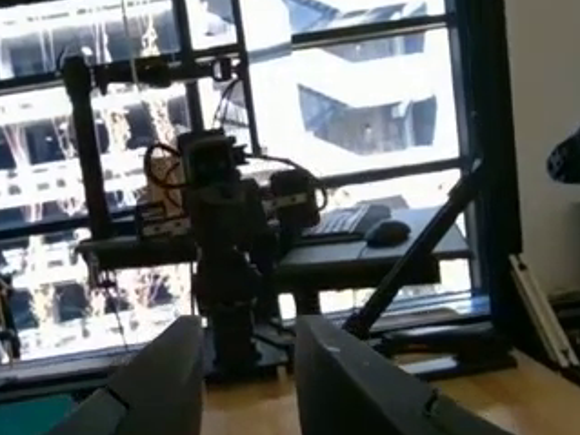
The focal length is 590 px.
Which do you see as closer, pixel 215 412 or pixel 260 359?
pixel 215 412

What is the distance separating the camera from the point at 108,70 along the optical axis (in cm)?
128.7

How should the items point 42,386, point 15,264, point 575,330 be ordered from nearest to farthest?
point 42,386, point 575,330, point 15,264

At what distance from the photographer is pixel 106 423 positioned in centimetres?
6.2

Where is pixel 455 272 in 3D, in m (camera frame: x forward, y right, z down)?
(1.032, 0.270, 0.092)

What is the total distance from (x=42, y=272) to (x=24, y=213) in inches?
14.00

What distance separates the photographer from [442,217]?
803 millimetres

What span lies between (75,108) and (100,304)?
2245 millimetres

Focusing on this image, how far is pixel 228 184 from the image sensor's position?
0.614 metres

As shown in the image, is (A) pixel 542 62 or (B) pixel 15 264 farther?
(A) pixel 542 62

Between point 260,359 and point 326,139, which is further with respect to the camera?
point 326,139

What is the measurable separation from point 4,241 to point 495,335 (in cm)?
311.7

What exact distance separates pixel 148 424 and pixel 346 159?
3.562 m

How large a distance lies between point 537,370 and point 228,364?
1.211 feet

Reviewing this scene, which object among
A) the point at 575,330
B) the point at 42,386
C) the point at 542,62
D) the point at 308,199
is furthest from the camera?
the point at 542,62

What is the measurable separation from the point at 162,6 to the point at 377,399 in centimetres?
355.4

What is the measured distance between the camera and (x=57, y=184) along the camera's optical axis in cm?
325.8

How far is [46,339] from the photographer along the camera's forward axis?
324.2cm

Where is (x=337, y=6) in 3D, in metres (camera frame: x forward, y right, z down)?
(3.495, 0.254, -1.205)

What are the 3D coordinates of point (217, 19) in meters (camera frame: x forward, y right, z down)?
(3.386, -0.426, -1.132)

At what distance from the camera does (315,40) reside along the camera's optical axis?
3520mm

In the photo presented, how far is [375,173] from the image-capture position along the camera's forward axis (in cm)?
361.5

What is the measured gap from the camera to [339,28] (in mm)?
3503
